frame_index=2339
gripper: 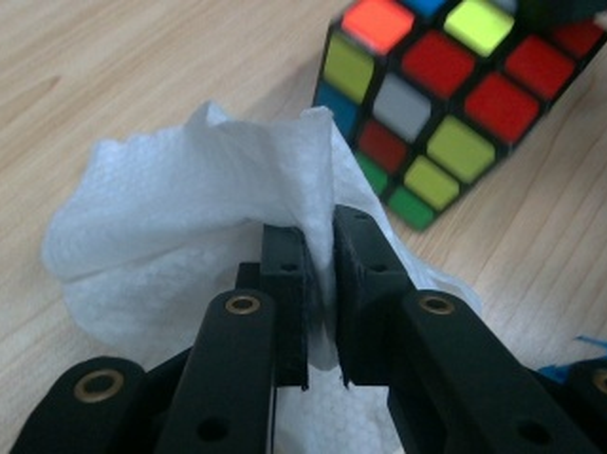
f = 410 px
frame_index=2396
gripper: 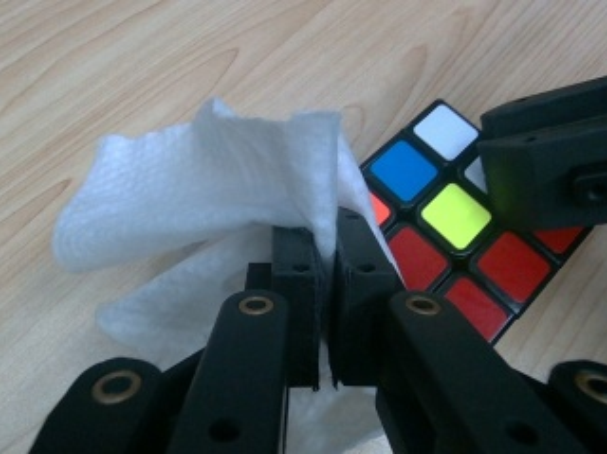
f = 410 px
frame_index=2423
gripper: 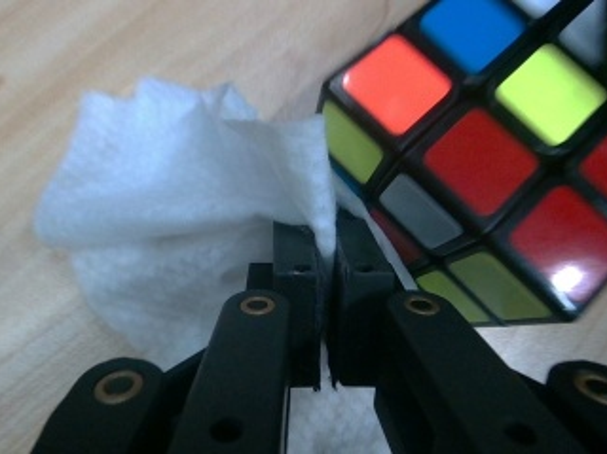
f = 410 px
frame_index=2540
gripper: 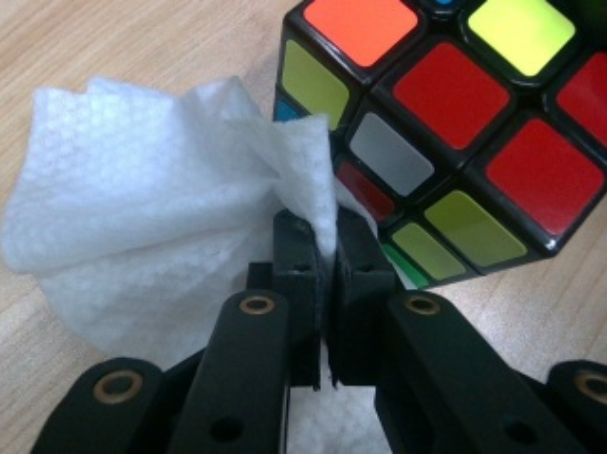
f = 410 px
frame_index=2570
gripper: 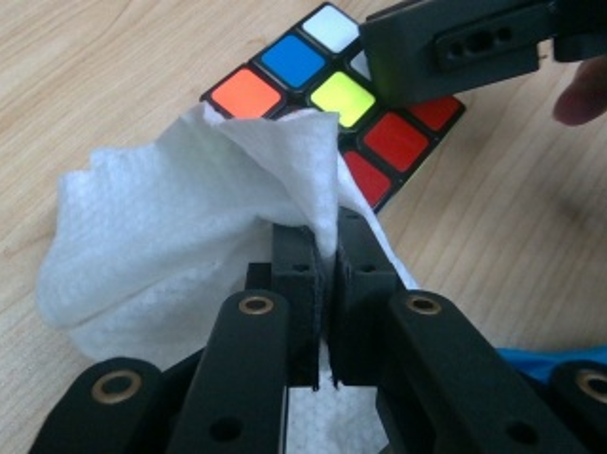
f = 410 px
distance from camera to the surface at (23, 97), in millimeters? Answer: 157 mm
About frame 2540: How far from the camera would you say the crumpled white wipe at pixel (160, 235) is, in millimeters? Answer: 100 mm
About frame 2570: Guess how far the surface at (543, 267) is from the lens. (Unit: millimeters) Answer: 176 mm
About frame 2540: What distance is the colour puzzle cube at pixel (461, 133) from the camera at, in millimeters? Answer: 64 mm
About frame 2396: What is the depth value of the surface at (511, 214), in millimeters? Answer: 108 mm
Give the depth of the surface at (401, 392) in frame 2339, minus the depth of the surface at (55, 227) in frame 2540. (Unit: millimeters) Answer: -31 mm
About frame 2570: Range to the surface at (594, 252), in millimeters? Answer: 184 mm
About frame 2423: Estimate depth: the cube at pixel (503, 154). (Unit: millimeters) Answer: 70 mm
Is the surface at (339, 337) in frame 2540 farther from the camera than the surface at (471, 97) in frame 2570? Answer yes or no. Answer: No
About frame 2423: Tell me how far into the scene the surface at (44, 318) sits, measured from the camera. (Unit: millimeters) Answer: 108 mm
